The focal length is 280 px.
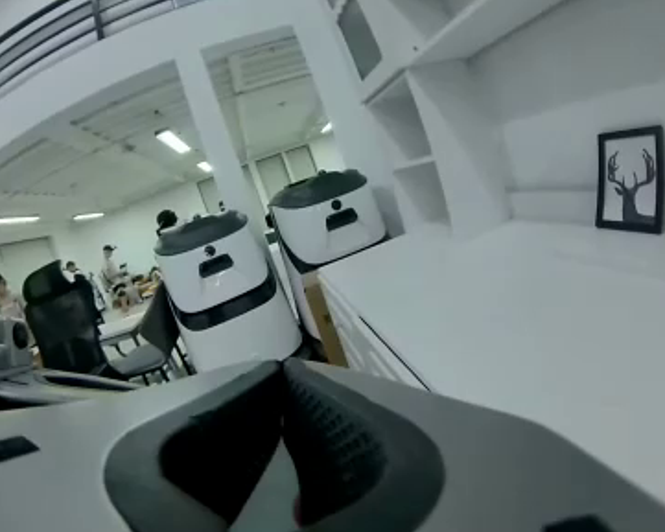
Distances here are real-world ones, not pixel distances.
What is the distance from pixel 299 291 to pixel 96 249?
507.0 cm

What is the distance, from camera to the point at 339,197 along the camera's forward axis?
1.392 m

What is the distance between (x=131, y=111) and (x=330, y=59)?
2586 millimetres

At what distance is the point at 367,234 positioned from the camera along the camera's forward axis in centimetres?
148.2

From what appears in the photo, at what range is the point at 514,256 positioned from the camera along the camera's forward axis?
0.624 metres

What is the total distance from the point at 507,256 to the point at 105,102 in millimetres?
3126

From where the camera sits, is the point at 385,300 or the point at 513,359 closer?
the point at 513,359

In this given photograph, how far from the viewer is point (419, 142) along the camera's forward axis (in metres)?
1.014

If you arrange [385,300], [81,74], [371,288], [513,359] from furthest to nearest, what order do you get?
[81,74]
[371,288]
[385,300]
[513,359]

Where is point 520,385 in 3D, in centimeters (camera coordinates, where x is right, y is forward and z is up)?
(23.4, 31.9, -15.1)

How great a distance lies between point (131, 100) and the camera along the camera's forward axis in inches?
88.49

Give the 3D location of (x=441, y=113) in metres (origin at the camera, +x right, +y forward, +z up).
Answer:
(0.321, 0.711, 0.417)

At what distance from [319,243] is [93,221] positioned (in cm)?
528.4

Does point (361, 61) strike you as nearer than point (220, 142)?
Yes

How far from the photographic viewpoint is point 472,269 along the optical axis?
2.119ft

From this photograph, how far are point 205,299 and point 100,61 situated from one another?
228.1cm

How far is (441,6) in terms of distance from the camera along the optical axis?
65.6 centimetres

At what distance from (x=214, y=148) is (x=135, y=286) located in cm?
414.0

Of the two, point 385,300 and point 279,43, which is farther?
point 279,43

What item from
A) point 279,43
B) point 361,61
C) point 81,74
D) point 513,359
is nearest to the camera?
point 513,359

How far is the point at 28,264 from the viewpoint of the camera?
3.678m

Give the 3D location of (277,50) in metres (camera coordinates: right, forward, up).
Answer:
(-0.508, 2.383, 2.265)

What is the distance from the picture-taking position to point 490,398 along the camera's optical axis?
1.049 ft
